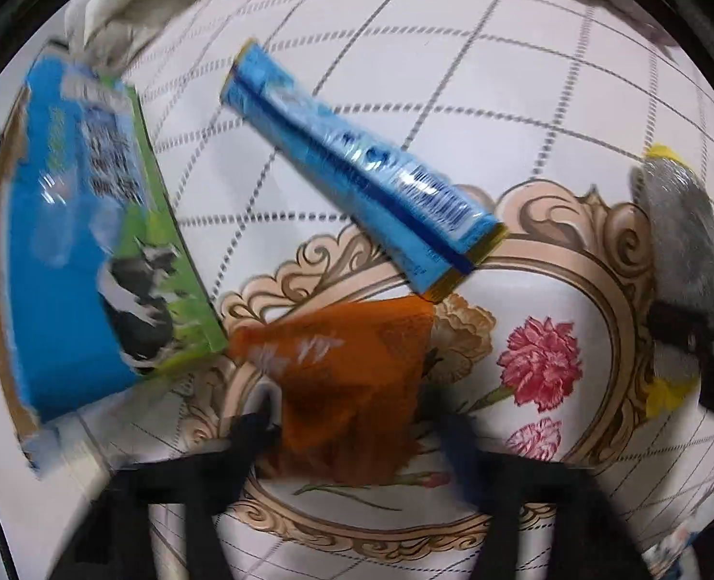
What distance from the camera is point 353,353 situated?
114 millimetres

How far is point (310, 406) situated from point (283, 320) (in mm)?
40

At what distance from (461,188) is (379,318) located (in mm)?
60

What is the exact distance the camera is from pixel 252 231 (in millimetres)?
127

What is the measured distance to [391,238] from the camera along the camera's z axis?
0.11m

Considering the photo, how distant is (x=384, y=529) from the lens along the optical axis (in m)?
0.12

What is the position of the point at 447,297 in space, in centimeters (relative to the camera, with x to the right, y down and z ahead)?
(3.4, 0.2, 10.8)

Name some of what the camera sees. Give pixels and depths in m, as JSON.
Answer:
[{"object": "orange snack packet", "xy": [348, 368], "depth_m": 0.114}, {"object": "floral medallion", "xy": [540, 363], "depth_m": 0.100}, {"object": "long blue packet", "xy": [362, 175], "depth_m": 0.108}]

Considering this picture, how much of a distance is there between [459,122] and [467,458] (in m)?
0.12

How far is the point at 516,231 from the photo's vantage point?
3.86 inches

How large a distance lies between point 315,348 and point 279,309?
2.5 centimetres

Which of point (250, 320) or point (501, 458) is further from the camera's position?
point (250, 320)

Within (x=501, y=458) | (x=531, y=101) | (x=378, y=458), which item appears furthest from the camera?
(x=378, y=458)

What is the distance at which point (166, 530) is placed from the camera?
20.1cm

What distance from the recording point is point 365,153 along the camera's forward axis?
0.11 meters

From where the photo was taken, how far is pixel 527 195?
0.10m

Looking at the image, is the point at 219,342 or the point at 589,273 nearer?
the point at 589,273

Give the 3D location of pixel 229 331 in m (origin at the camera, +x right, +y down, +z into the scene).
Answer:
(-0.065, 0.020, 0.138)
